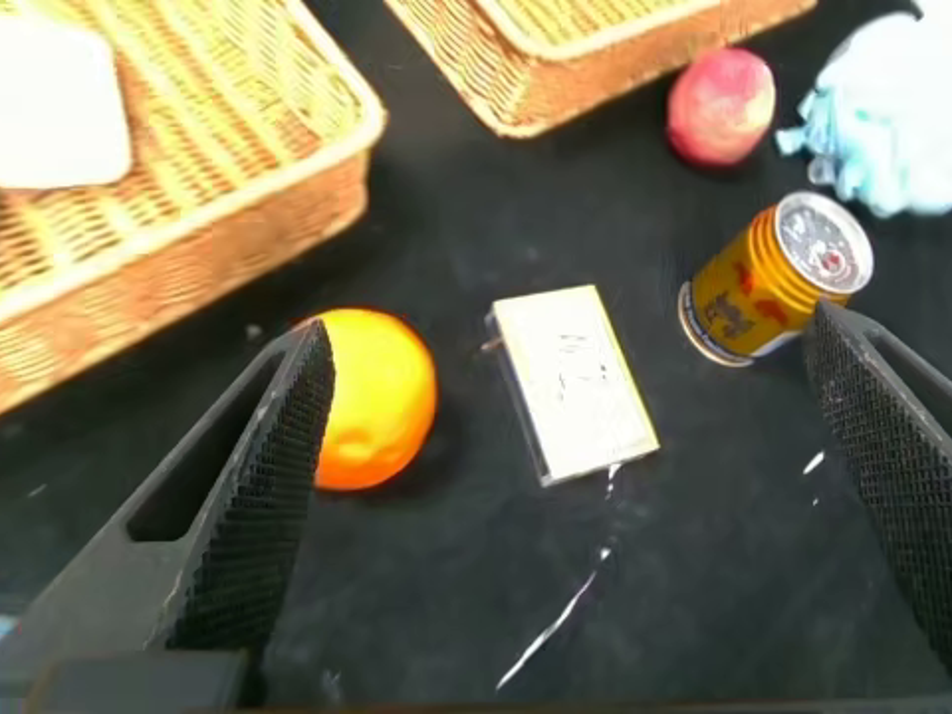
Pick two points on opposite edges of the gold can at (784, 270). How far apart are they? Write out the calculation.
Physical size ~ 10.6 cm
Endpoints: (690, 336), (855, 221)
Size in the image = sqrt((855 - 690)**2 + (336 - 221)**2) = 201 px
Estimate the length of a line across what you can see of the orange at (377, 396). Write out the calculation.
Physical size ~ 7.0 cm
Endpoints: (375, 484), (379, 313)
Size in the image = sqrt((379 - 375)**2 + (484 - 313)**2) = 171 px
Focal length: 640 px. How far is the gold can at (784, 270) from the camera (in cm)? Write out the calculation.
Distance = focal length * physical size / size in the image = 640 * 10.6 / 201 = 33.8 cm
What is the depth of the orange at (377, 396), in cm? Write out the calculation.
Distance = focal length * physical size / size in the image = 640 * 7.0 / 171 = 26.2 cm
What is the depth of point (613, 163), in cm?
42.3
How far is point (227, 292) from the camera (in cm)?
31.0
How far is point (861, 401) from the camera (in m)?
0.103
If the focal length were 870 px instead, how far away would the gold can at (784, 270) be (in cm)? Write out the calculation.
Distance = focal length * physical size / size in the image = 870 * 10.6 / 201 = 45.9 cm
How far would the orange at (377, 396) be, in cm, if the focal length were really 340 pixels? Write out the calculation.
Distance = focal length * physical size / size in the image = 340 * 7.0 / 171 = 13.9 cm
